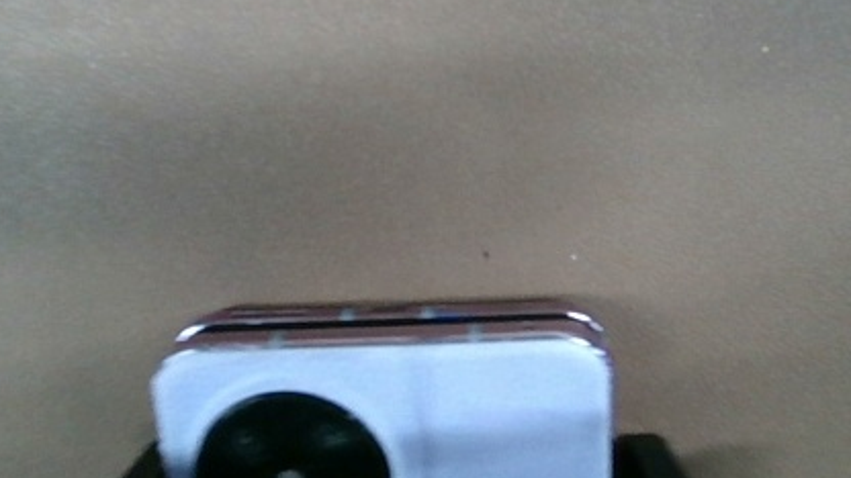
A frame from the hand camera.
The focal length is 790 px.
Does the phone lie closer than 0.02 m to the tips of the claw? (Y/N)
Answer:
N
